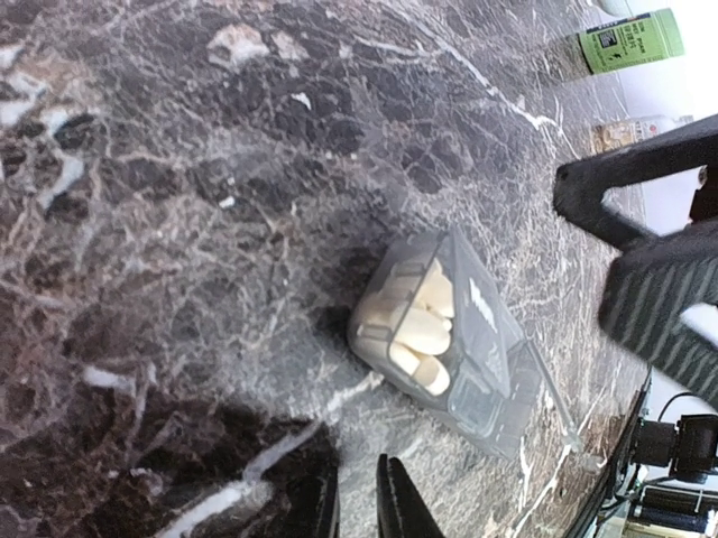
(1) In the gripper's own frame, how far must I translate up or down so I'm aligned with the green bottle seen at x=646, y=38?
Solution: Shift 18.8cm up.
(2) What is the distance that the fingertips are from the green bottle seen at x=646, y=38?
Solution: 41.2cm from the fingertips.
